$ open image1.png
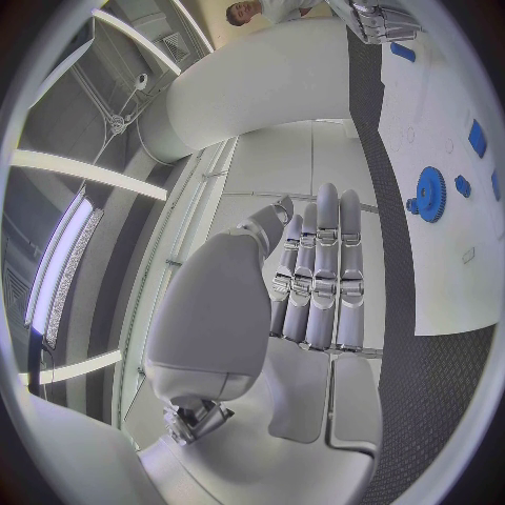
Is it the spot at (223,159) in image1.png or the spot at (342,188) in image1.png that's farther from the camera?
the spot at (223,159) in image1.png
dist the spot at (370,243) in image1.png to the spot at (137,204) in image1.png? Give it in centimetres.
237 centimeters
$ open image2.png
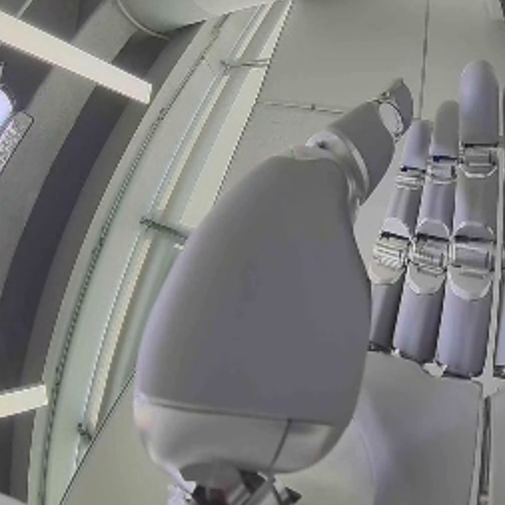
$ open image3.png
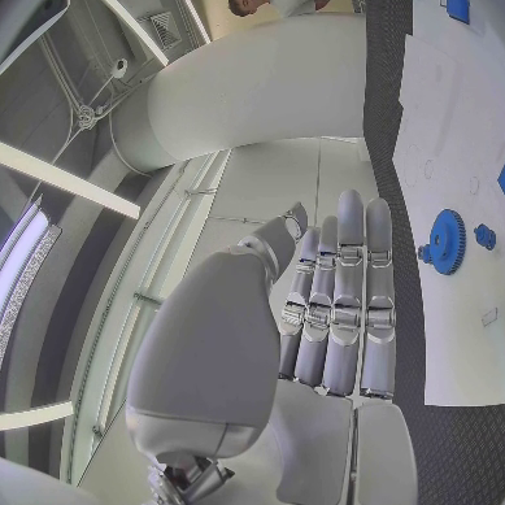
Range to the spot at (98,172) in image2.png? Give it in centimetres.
159 centimeters
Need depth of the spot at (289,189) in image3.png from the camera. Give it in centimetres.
136 centimeters
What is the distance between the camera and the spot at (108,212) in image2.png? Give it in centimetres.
157 centimeters
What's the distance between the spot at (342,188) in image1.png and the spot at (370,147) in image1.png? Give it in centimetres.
84 centimeters
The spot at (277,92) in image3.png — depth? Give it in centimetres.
101 centimeters
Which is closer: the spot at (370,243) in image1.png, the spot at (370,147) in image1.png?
the spot at (370,147) in image1.png
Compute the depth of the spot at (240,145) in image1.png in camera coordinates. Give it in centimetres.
155 centimeters
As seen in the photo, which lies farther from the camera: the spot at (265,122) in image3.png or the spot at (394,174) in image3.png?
the spot at (265,122) in image3.png
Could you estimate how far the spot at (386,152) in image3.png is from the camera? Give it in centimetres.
33 centimeters
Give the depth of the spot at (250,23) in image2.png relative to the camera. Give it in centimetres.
212 centimeters
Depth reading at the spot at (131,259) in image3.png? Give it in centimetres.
148 centimeters
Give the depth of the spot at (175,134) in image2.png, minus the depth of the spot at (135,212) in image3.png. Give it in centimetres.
61 centimeters
